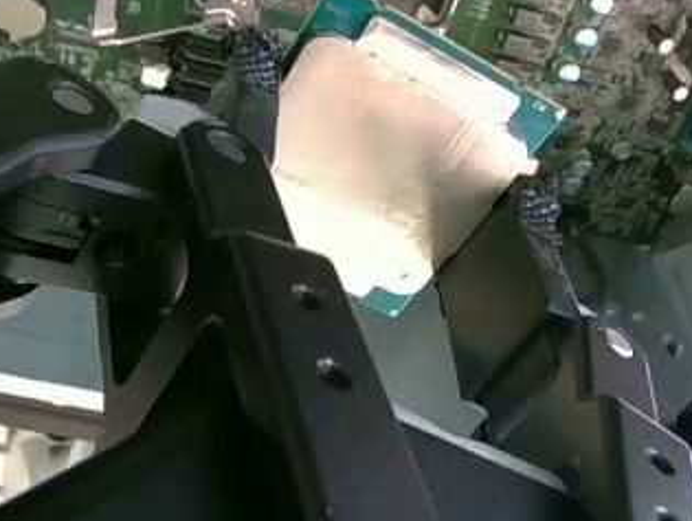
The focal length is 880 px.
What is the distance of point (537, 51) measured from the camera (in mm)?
330

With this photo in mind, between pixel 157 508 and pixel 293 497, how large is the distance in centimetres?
1.0

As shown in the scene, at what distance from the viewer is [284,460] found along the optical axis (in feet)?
0.23

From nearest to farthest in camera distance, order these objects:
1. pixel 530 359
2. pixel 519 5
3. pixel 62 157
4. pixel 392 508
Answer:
pixel 392 508, pixel 62 157, pixel 530 359, pixel 519 5

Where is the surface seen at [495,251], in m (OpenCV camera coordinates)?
(0.025, -0.002, 0.147)

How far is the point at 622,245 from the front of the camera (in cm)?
38.0

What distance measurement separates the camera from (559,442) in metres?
0.11

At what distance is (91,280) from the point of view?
10.6 cm

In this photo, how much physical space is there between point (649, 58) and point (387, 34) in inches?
9.03

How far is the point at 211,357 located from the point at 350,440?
0.84 inches

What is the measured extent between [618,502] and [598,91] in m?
0.28

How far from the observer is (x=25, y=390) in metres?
0.23

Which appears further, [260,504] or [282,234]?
[282,234]

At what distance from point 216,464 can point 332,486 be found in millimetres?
11

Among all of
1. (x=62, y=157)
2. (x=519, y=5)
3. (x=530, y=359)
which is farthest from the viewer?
(x=519, y=5)

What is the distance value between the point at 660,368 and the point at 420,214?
7.42 inches

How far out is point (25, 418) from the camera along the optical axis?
0.23 metres

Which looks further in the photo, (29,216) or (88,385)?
(88,385)

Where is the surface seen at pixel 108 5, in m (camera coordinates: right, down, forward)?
(-0.073, -0.079, 0.263)

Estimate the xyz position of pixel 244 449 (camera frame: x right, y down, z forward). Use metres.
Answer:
(-0.009, 0.016, 0.075)

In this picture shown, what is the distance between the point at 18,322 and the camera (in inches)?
9.71

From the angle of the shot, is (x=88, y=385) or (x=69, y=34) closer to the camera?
(x=88, y=385)

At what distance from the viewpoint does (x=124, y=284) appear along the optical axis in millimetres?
108
